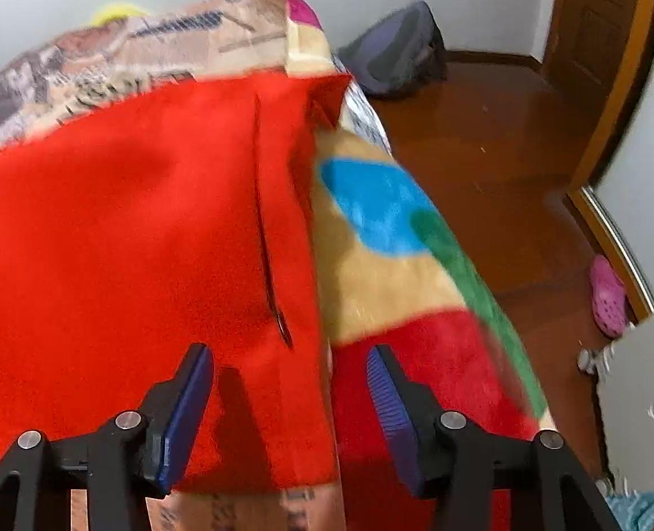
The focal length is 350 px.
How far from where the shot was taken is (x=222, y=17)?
1.710 ft

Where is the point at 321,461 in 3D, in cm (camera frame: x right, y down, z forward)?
(0.0, 7.5, 12.0)

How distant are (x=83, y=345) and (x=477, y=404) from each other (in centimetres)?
18.2

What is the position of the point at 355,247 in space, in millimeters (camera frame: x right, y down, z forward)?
(17, -11, 207)

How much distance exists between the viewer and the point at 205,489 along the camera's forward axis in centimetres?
10.9

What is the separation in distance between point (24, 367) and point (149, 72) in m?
0.571

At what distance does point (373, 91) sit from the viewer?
3.928 feet

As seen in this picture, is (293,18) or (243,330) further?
(293,18)

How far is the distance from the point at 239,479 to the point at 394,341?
93mm

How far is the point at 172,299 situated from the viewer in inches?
5.51

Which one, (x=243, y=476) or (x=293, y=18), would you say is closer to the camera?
(x=243, y=476)

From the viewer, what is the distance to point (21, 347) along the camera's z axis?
112 millimetres

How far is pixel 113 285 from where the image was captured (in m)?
0.139

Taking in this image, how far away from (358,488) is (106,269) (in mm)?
149

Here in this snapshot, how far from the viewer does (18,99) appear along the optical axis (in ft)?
1.341

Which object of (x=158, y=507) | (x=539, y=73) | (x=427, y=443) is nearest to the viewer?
(x=427, y=443)

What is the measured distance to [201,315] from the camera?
138 mm

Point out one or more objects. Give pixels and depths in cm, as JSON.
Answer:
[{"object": "red garment", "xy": [116, 260], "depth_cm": 14.5}]
